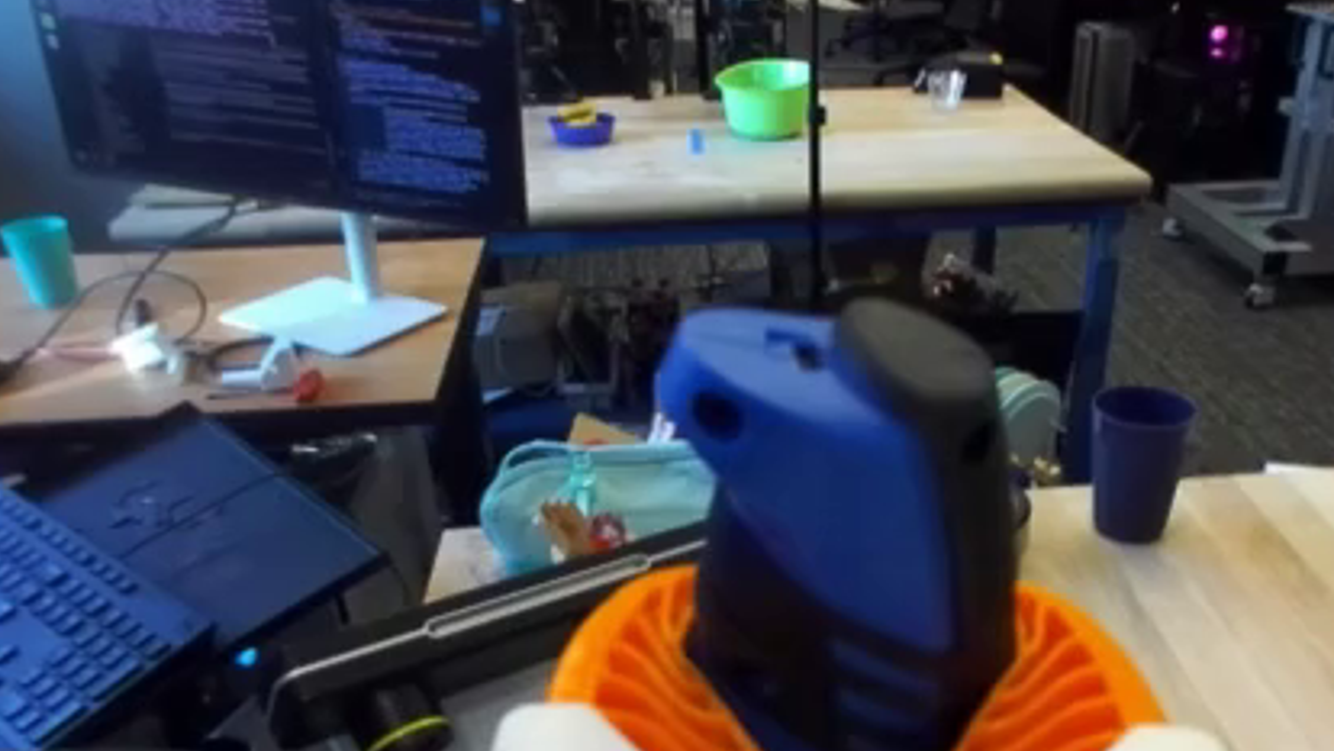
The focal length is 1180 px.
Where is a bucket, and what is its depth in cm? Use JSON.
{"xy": [762, 85], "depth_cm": 246.3}
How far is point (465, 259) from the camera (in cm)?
185.9
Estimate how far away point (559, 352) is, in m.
2.962
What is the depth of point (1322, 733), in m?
0.728
